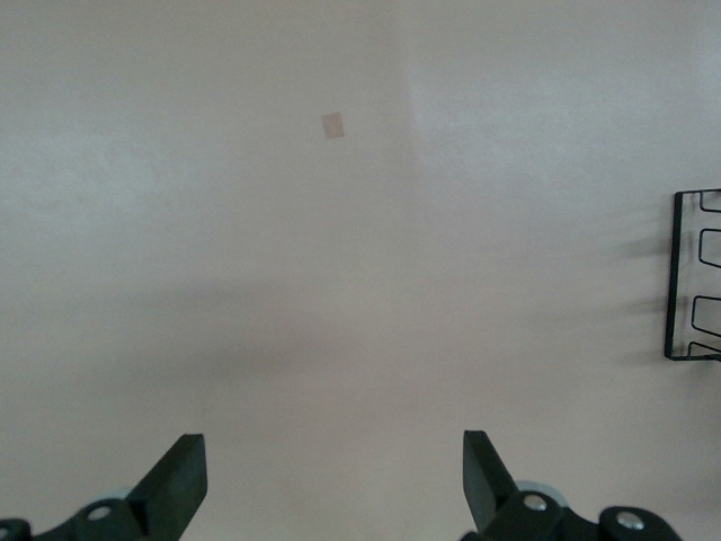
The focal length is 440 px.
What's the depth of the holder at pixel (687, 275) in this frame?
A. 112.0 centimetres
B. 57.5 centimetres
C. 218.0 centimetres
B
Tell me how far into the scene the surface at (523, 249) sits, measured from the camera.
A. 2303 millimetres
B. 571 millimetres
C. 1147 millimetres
B
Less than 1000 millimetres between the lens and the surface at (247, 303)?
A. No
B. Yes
B
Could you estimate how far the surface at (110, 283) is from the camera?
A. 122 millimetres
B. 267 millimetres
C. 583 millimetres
C
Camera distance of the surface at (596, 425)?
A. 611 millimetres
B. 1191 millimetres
A
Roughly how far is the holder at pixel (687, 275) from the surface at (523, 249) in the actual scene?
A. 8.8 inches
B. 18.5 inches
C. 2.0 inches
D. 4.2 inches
A
